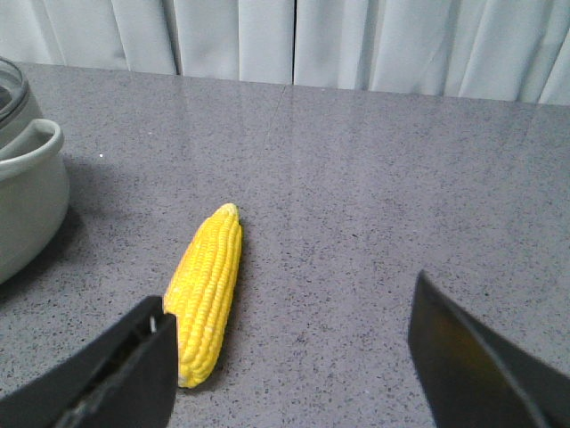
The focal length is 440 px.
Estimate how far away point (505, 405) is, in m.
0.07
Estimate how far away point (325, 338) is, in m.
0.34
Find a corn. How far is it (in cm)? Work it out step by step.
Location: (199, 294)
Endpoints: (169, 287), (230, 300)
Apparent size = √((230 - 169)² + (300 - 287)²) = 62 px
Actual size ≈ 4.7 cm
Depth = focal length · actual size / apparent size = 440 · 4.7 / 62 = 33.4 cm
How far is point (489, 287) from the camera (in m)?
0.39
